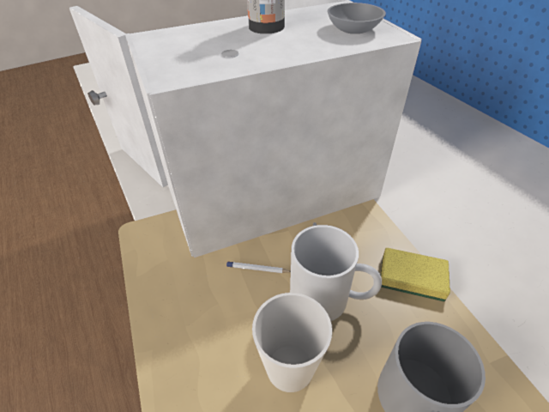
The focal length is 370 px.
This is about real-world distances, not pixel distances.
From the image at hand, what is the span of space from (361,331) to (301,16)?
467 millimetres

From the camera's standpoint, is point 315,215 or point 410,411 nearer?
point 410,411

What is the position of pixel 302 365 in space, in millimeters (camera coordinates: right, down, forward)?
(27, 157, 362)

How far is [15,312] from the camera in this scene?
146.3 centimetres

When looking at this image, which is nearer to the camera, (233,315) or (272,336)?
(272,336)

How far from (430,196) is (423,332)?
33.8cm

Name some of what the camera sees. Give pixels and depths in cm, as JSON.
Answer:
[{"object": "sponge", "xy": [415, 274], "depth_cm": 53.4}, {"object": "bowl", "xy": [355, 14], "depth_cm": 53.0}, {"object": "cup", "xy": [292, 339], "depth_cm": 47.3}, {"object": "pencil", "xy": [256, 267], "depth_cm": 56.6}]

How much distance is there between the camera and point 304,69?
0.444 m

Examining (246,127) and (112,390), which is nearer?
(246,127)

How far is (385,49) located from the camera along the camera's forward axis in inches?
18.58

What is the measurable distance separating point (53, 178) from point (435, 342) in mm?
2174

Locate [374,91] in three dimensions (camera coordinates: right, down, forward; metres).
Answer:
(0.139, -0.159, 0.511)

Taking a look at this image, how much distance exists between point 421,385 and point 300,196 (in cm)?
30.8

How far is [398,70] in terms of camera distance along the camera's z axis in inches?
19.83

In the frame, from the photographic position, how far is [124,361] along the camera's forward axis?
1.318m

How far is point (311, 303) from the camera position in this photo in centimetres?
41.5

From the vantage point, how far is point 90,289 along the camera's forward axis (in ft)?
5.026

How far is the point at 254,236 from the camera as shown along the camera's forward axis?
615mm
